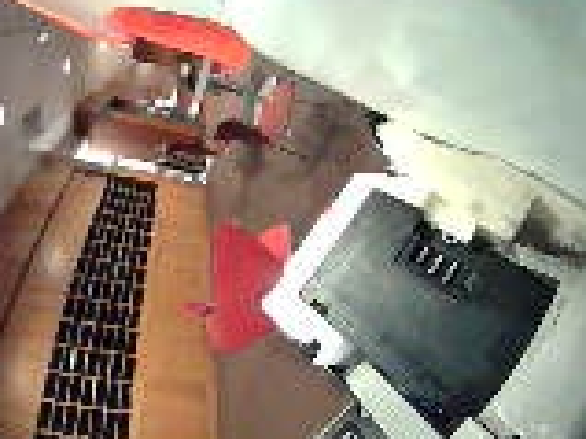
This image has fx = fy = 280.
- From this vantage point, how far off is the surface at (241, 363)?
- about 2235 mm
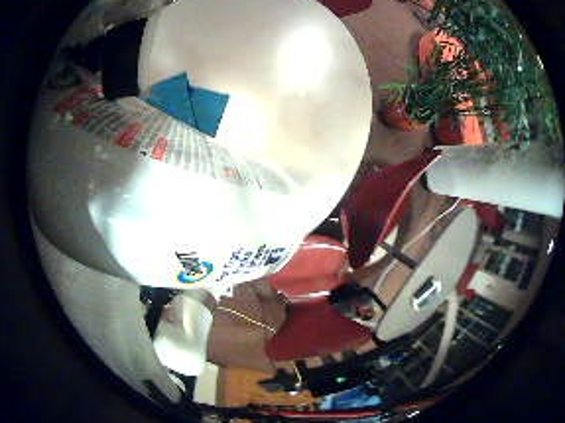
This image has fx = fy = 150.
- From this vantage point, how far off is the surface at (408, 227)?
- about 1538 mm
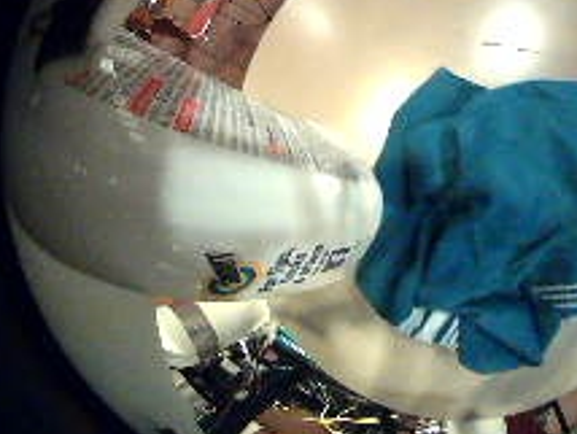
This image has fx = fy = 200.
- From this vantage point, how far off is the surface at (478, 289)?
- about 112 mm
